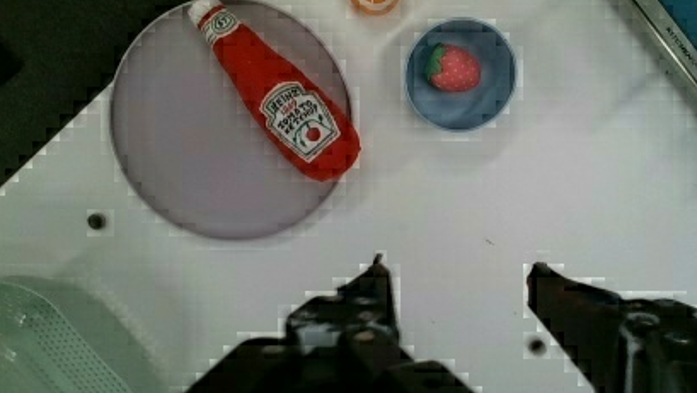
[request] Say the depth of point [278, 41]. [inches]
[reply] Roughly 21.0 inches
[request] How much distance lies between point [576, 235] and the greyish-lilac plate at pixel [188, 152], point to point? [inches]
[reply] Roughly 16.3 inches
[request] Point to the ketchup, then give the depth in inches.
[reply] [282, 101], 19.4 inches
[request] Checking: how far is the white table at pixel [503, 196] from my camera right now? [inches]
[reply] Roughly 22.0 inches
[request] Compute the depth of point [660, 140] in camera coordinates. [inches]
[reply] Roughly 21.6 inches
